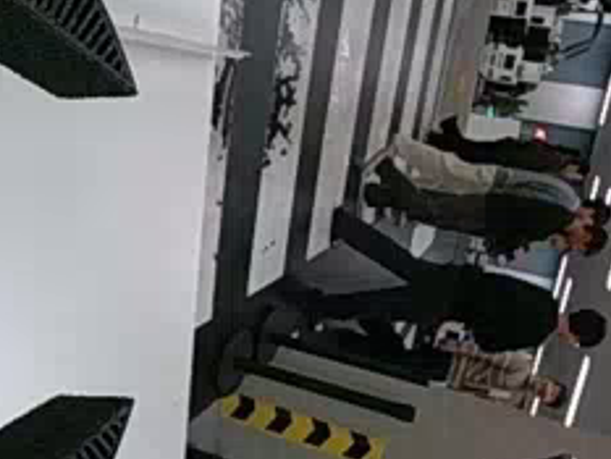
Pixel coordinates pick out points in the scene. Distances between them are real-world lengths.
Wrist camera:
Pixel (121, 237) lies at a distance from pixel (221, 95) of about 1.65 metres.
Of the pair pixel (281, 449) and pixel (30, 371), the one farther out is pixel (281, 449).
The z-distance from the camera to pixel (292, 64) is 2.62 metres.
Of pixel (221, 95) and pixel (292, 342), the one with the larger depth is pixel (292, 342).
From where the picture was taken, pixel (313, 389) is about 2.48 metres away.
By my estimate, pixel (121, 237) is 0.56 metres from the camera.
